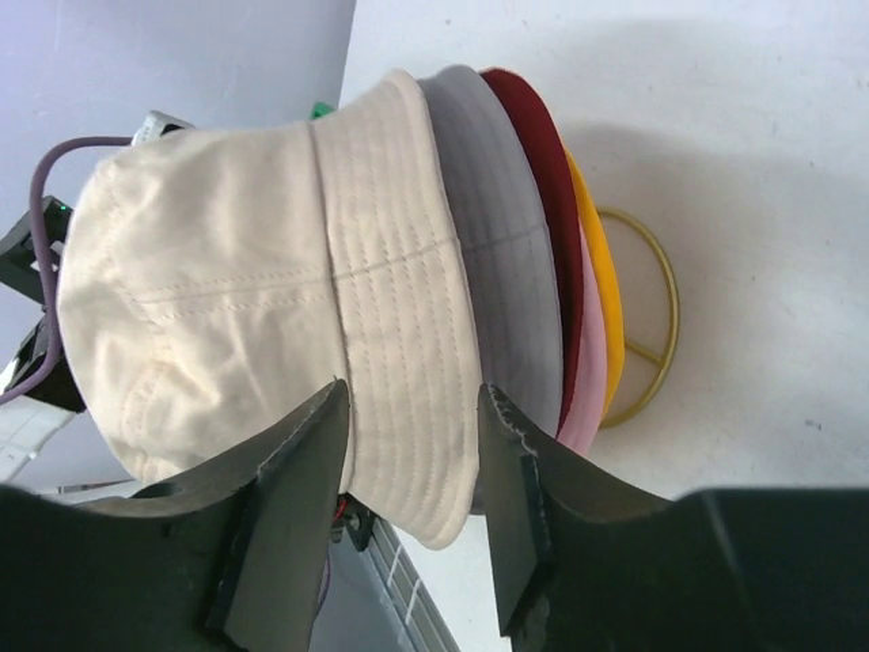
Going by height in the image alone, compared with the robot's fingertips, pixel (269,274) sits higher.
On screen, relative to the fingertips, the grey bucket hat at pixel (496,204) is higher.
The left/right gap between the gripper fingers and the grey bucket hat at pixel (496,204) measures 29 millimeters right.
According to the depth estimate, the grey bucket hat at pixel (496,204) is 200 millimeters from the camera.
